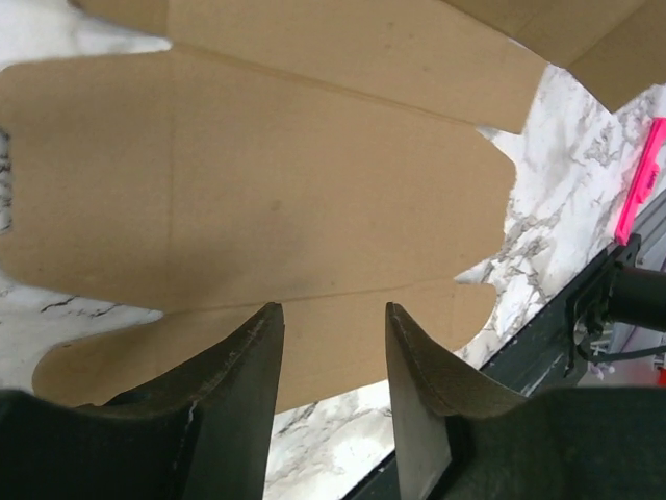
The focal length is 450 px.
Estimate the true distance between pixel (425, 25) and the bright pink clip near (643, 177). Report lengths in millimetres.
405
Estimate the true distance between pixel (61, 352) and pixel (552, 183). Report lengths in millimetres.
347
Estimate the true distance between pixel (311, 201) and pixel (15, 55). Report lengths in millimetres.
110
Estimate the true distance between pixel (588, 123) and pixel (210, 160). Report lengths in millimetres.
359
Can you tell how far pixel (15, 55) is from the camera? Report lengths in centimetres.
12.4
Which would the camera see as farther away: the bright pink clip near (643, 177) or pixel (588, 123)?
bright pink clip near (643, 177)
